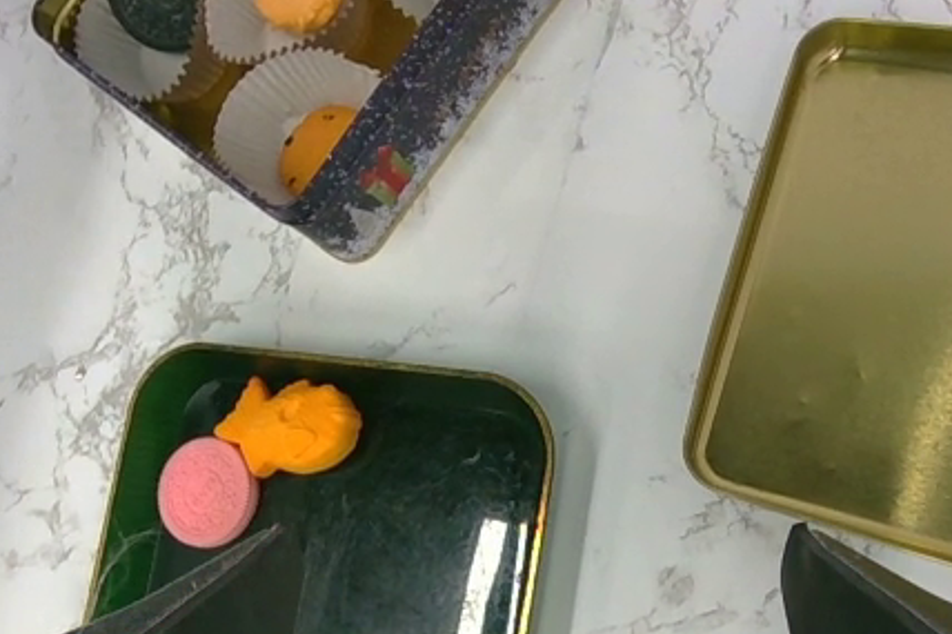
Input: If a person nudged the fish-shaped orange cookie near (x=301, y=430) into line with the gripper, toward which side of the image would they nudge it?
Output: right
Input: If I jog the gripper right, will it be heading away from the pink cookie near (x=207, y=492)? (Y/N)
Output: Y
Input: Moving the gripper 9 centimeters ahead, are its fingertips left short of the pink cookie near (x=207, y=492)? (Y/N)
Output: Y
